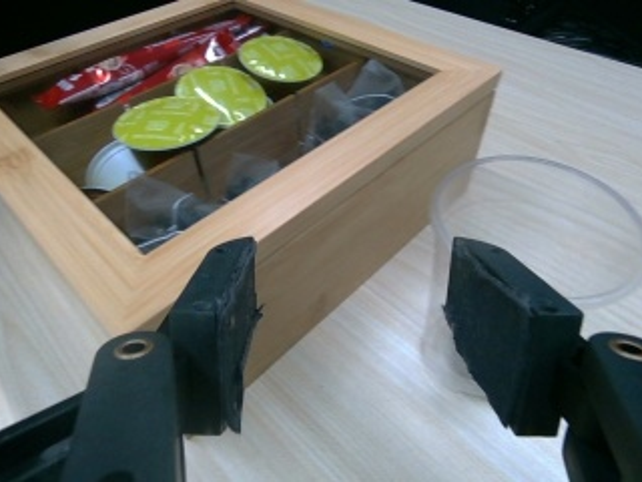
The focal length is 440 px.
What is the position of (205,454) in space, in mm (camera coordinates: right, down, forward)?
(-50, 92, 187)

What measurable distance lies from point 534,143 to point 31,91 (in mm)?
345

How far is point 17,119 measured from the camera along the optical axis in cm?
24.3

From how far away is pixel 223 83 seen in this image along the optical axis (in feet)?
0.86

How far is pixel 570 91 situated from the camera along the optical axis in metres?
0.39

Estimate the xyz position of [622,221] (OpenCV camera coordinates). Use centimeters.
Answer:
(10.7, -0.7, 15.6)

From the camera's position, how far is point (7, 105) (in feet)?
0.81

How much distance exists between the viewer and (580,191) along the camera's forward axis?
167mm

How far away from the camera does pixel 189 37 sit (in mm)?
288

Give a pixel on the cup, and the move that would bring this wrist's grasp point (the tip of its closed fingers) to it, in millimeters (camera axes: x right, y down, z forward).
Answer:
(540, 231), offset (85, -10, 71)

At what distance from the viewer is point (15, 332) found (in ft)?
0.76

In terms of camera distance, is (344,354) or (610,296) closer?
(610,296)

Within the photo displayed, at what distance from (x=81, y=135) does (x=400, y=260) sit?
193 millimetres

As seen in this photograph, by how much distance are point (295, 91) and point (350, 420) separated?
19.1cm

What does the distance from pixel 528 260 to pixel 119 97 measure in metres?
0.24

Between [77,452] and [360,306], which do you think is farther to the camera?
[360,306]

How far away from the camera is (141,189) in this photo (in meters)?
0.20

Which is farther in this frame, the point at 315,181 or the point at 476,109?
the point at 476,109
